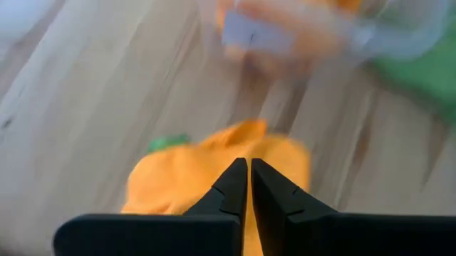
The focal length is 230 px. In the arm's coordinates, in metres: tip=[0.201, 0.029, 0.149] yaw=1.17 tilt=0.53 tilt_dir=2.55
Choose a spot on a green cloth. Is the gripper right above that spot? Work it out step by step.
Green cloth: at (423, 75)
Where the gripper would land: (224, 169)
Error right in the picture ≈ 0.255 m
Error up in the picture ≈ 0.117 m
Picture right, in the arm's axes = (cos(yaw), sin(yaw)) = (cos(1.17), sin(1.17)) = (0.390, 0.921)
Picture up, in the arm's axes = (-sin(yaw), cos(yaw)) = (-0.921, 0.390)
Move = error right · picture right + error up · picture up = 0.255 · (0.390, 0.921) + 0.117 · (-0.921, 0.390) = (-0.008, 0.280) m
Goal = tip + move = (0.201, 0.029) + (-0.008, 0.280) = (0.193, 0.309) m
Length of the move = √((-0.008)² + 0.280²) = 0.280 m
Lined up (within 0.02 m)? 0.280 ≥ 0.02, so no
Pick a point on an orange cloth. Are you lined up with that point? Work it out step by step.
Orange cloth: at (174, 174)
Where the gripper would land: (224, 169)
Error right in the picture ≈ -0.050 m
Error up in the picture ≈ -0.004 m
Picture right, in the arm's axes = (cos(yaw), sin(yaw)) = (cos(1.17), sin(1.17)) = (0.390, 0.921)
Picture up, in the arm's axes = (-sin(yaw), cos(yaw)) = (-0.921, 0.390)
Move = error right · picture right + error up · picture up = -0.050 · (0.390, 0.921) + (-0.004) · (-0.921, 0.390) = (-0.016, -0.048) m
Goal = tip + move = (0.201, 0.029) + (-0.016, -0.048) = (0.185, -0.019) m
Length of the move = √((-0.016)² + (-0.048)²) = 0.051 m
Lined up (within 0.02 m)? 0.051 ≥ 0.02, so no
